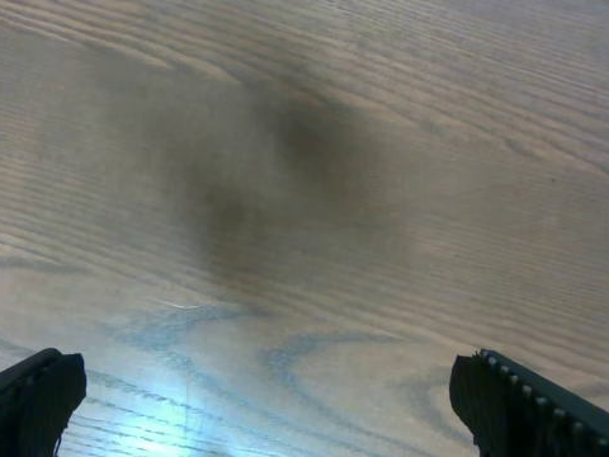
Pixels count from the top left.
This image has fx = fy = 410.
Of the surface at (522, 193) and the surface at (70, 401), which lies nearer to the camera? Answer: Should be the surface at (70, 401).
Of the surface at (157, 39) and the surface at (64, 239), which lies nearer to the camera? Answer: Should be the surface at (64, 239).
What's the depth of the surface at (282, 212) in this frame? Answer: 334 millimetres.
